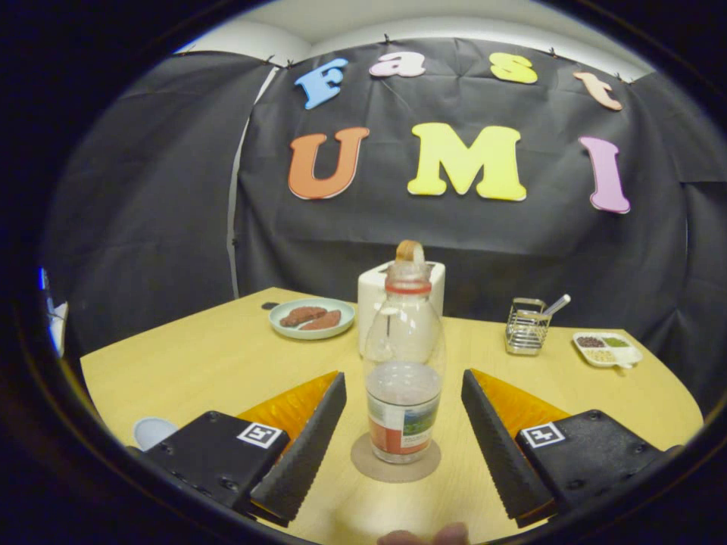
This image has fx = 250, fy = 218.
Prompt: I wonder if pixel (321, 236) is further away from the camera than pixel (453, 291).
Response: Yes

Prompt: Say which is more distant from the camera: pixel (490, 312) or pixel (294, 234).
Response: pixel (294, 234)

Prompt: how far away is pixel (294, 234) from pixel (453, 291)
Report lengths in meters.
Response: 0.573

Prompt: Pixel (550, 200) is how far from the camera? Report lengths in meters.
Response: 0.495

